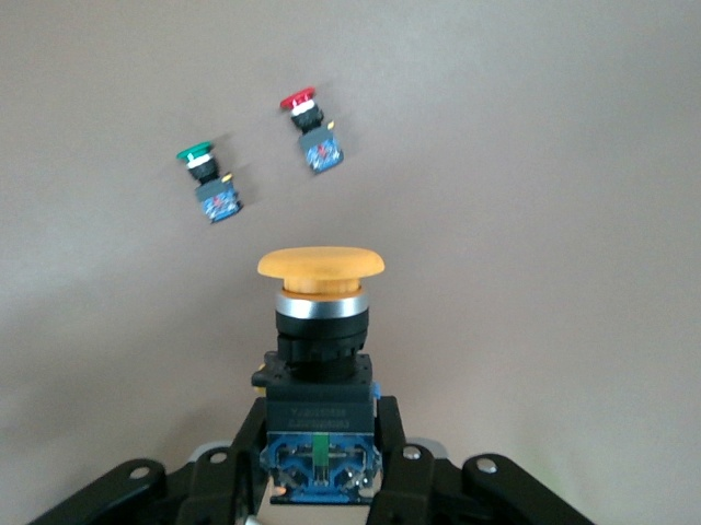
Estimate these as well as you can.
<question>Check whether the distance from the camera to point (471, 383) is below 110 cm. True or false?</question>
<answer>true</answer>
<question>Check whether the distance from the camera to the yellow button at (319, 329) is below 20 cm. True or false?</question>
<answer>true</answer>
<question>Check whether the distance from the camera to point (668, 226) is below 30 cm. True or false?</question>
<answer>false</answer>
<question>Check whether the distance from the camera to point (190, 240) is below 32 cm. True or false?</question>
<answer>false</answer>
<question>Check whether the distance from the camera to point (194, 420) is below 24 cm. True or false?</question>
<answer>false</answer>
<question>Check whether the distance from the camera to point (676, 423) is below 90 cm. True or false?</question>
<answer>true</answer>
